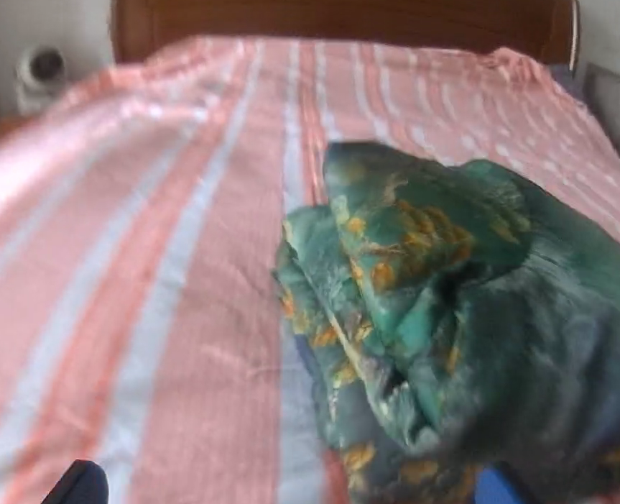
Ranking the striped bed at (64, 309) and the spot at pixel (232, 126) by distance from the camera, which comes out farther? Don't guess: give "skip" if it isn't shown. the spot at pixel (232, 126)
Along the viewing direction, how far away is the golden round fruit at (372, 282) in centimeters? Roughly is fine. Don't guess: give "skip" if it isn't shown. skip
